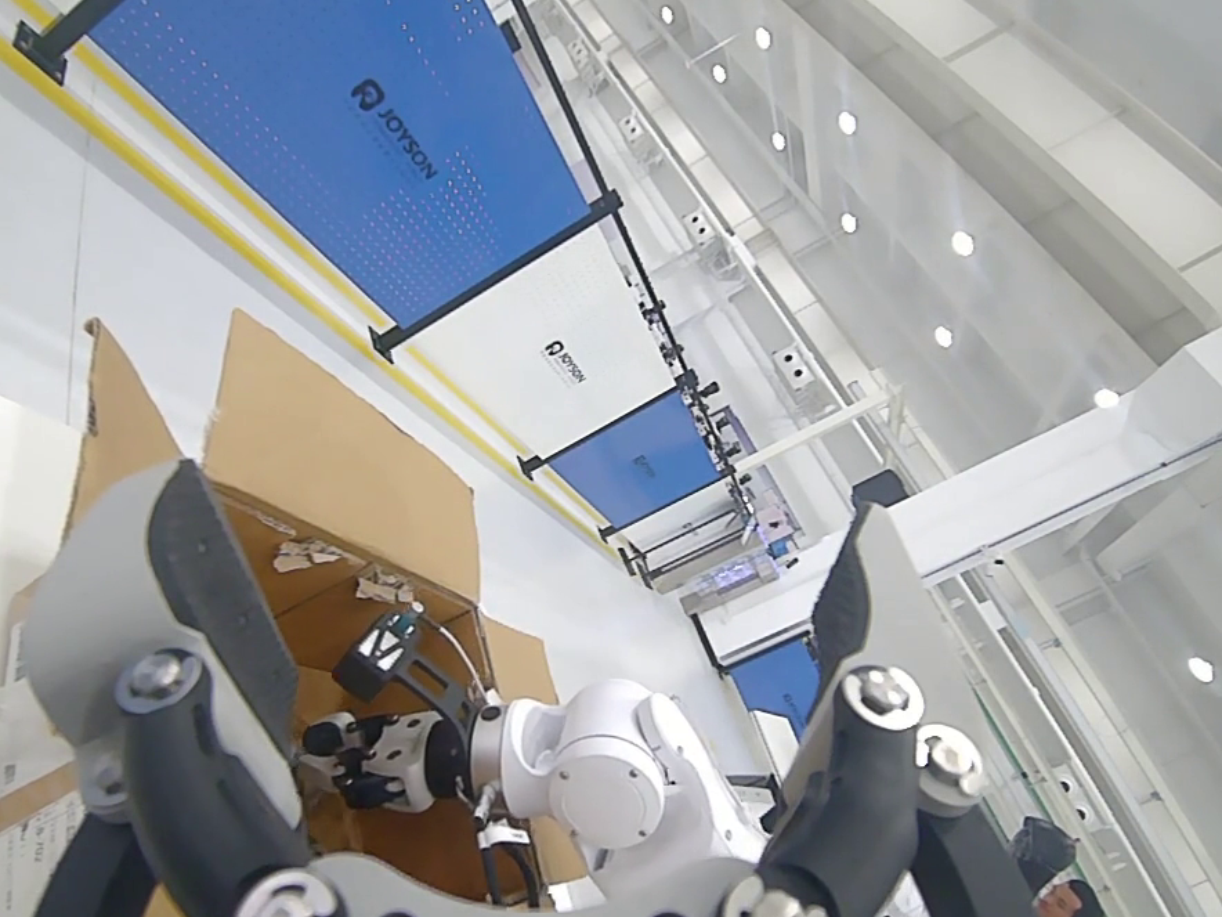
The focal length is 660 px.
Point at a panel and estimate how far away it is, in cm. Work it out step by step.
Position in the image: (340, 97)
Edges: (254, 186), (485, 1)
Apparent size = √((485 - 254)² + (186 - 1)²) = 296 px
Real size ≈ 90.4 cm
Distance from the camera = focal length · real size / apparent size = 660 · 90.4 / 296 = 201.6 cm
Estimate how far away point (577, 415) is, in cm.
372.6
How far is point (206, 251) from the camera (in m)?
1.938
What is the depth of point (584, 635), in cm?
367.2
